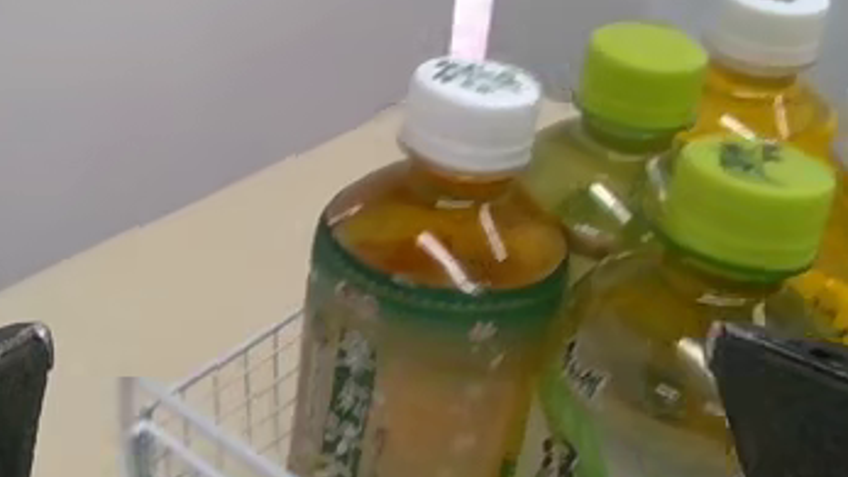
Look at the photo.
the way the green cap at [646, 69] has to move sideways to be horizontally centred in the shot: left.
Moving the green cap at [646, 69] over to the white cap at [472, 111] requires a horizontal shift in the frame to the left.
